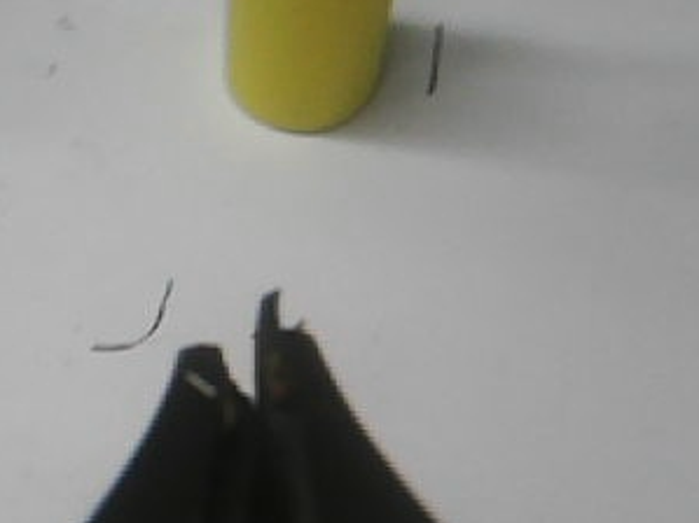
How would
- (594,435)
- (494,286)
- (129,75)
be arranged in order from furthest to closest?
1. (129,75)
2. (494,286)
3. (594,435)

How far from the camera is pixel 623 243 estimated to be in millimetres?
439

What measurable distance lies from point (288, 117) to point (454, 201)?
7.0cm

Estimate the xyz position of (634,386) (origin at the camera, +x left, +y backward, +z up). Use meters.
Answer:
(-0.095, -0.410, -0.041)

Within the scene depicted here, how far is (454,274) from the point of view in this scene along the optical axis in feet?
1.39

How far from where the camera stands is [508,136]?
1.509 ft

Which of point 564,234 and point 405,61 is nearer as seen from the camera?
point 564,234

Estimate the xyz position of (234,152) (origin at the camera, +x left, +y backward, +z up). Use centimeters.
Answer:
(4.4, -44.2, 4.2)

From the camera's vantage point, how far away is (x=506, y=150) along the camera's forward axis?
0.46m

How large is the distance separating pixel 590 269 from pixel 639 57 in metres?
0.11

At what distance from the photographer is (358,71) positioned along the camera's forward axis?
427mm

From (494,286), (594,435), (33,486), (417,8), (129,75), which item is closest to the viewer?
(33,486)

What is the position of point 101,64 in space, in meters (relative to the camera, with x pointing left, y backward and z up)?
(0.101, -0.458, 0.080)

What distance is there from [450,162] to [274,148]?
0.223ft

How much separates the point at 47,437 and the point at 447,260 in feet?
0.51

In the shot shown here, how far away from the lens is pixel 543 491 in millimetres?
387

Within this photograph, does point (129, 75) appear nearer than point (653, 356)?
No

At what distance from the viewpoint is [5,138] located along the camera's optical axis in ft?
1.42

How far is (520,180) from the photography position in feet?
1.47

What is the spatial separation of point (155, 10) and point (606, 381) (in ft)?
0.76

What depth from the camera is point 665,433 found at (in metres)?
0.40

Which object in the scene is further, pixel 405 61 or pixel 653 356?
pixel 405 61
